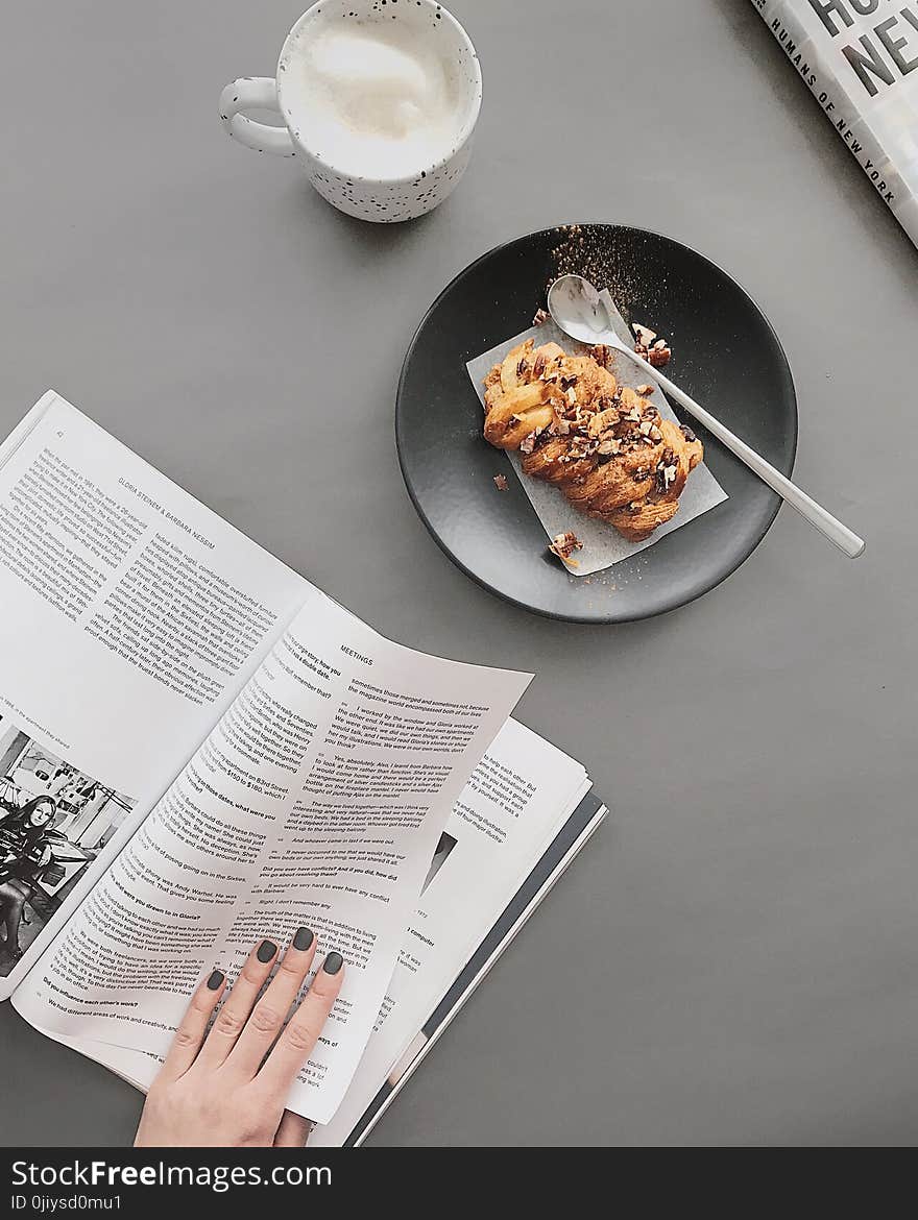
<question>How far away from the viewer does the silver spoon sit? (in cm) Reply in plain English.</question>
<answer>Somewhere near 72.0 centimeters.</answer>
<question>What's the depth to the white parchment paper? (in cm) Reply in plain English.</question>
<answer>About 72.2 centimeters.</answer>
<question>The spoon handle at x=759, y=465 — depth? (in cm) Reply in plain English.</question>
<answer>About 70.7 centimeters from the camera.</answer>
